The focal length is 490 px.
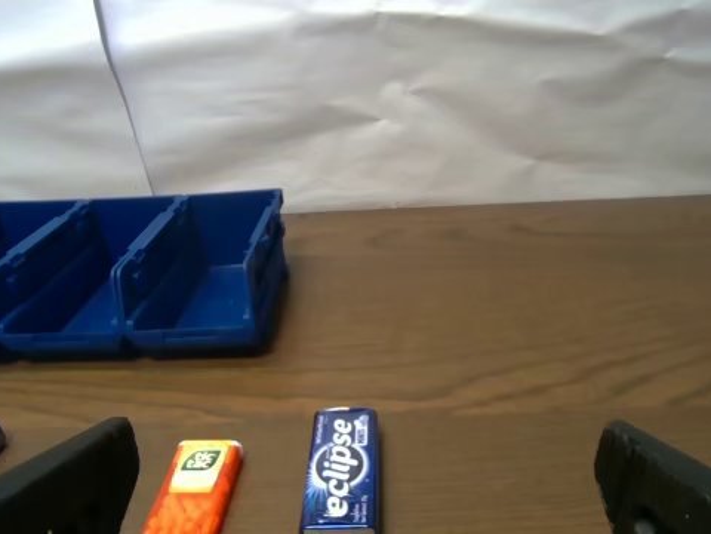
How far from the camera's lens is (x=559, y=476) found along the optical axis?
271 millimetres

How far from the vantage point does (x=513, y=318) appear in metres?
0.402

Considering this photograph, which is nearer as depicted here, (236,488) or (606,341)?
(236,488)

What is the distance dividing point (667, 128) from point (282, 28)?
442 mm

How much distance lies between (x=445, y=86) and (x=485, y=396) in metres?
0.344

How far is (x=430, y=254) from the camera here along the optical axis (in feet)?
1.666

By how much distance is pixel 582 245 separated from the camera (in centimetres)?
50.2

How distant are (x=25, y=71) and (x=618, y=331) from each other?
2.141ft

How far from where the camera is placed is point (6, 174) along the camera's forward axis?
61.1cm

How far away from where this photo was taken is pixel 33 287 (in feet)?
1.312

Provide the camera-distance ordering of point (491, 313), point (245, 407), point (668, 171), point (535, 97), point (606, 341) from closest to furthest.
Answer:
1. point (245, 407)
2. point (606, 341)
3. point (491, 313)
4. point (535, 97)
5. point (668, 171)

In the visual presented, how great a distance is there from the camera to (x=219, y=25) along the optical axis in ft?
1.651

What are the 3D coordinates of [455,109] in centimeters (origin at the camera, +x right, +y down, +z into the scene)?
(11.2, -17.5, 53.5)

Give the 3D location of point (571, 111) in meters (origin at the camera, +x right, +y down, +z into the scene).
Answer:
(0.241, -0.173, 0.534)

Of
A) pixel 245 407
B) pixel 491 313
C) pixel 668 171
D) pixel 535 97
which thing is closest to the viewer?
pixel 245 407

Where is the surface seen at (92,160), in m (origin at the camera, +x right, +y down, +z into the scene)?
(-0.315, -0.127, 0.592)

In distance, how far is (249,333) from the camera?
0.356m

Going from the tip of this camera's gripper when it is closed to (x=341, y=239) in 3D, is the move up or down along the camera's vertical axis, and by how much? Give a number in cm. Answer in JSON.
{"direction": "up", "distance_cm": 6.2}

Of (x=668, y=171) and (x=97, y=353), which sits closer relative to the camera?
(x=97, y=353)

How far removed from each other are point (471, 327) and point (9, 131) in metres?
0.575

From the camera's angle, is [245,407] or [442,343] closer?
[245,407]

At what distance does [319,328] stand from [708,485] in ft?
1.156

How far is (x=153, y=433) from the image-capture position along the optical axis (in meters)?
0.323

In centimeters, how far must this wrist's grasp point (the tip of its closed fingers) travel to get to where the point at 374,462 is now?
17.8

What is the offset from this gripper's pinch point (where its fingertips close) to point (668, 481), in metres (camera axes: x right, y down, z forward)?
(0.046, 0.002, -0.025)

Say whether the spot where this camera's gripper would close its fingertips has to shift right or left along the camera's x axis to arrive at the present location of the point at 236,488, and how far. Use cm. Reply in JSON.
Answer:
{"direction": "left", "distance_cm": 7.2}

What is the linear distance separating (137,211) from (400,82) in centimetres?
30.4
